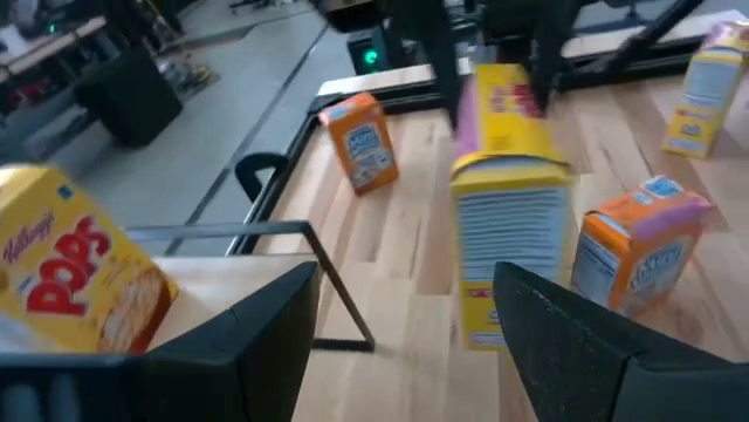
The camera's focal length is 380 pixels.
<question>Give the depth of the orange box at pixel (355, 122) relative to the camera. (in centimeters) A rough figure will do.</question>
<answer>48 cm.</answer>
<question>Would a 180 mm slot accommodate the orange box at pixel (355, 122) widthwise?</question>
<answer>Yes.</answer>
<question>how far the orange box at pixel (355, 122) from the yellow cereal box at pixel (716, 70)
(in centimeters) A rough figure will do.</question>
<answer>38 cm.</answer>
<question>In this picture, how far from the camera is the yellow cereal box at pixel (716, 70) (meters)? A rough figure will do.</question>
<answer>0.37 m.</answer>
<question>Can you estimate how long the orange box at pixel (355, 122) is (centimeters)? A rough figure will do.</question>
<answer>13 cm.</answer>
